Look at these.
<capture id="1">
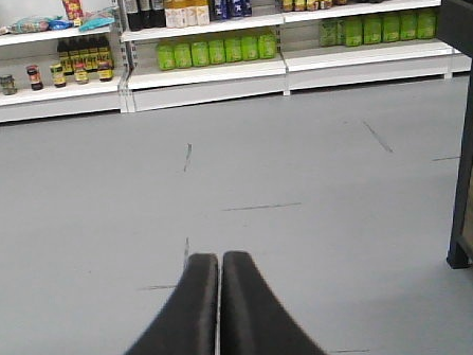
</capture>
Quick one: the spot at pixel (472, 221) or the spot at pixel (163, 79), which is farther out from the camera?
The spot at pixel (163, 79).

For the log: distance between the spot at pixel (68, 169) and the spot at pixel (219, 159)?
0.70 m.

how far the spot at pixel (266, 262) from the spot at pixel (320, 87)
1.62 m.

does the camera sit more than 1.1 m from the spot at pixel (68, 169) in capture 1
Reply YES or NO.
YES.

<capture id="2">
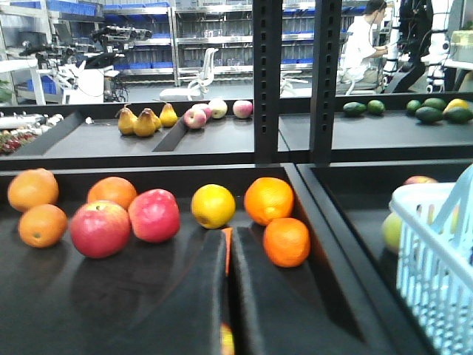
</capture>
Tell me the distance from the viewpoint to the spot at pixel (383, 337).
0.37 m.

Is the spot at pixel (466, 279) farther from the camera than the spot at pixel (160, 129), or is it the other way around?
The spot at pixel (160, 129).

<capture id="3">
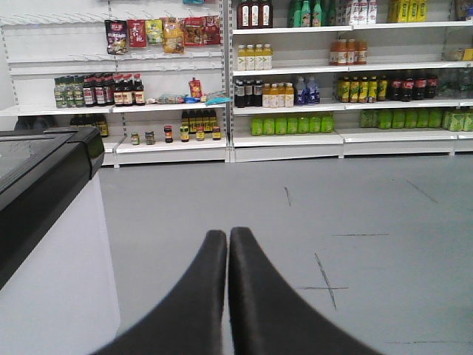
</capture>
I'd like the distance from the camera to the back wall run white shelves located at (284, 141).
3.02 m.

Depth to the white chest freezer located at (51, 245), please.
0.59 m.

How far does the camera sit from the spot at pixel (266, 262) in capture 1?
1.65 m.

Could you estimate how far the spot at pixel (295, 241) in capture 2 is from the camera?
0.56 m.

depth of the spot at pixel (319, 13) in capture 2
0.75 m.

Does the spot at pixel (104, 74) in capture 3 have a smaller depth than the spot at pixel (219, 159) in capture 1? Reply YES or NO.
NO.

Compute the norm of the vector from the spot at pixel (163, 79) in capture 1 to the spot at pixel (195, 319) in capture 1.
2.98 m.

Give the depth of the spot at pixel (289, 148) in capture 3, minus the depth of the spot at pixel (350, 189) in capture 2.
2.16 m.

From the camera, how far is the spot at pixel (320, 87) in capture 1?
3.01 m.

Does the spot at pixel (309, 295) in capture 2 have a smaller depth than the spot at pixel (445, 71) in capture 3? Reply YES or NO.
YES.

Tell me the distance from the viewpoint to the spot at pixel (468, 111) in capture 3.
3.02 m.

